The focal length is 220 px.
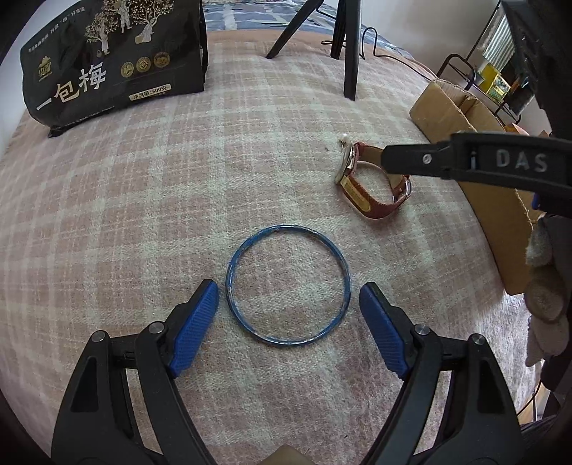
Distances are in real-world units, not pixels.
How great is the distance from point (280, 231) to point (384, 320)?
7.8cm

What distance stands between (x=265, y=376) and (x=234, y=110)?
202mm

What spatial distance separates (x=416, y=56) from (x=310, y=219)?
2.15 meters

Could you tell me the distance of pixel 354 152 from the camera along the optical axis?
5.81 inches

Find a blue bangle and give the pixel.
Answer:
[287,284]

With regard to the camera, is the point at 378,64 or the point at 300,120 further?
the point at 378,64

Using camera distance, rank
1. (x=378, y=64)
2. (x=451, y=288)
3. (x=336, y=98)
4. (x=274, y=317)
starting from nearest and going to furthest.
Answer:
(x=274, y=317)
(x=451, y=288)
(x=336, y=98)
(x=378, y=64)

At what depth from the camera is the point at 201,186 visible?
0.14 metres

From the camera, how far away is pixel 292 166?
0.511 ft

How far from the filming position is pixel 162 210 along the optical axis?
12.6cm

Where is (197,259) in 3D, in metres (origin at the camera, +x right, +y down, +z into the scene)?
(-0.051, 0.020, 0.118)

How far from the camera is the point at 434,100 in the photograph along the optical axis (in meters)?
0.17

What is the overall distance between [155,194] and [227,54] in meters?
0.24

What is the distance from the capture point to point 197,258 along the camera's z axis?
11.8 cm

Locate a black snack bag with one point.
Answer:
(114, 61)

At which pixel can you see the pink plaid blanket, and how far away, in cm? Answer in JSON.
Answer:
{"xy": [179, 200], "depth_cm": 13.1}

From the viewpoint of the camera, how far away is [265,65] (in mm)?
222

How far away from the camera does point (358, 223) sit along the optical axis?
14.4 cm

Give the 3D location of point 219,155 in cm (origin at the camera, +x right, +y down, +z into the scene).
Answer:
(-4.9, -5.1, 15.0)

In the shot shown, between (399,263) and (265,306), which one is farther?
(399,263)
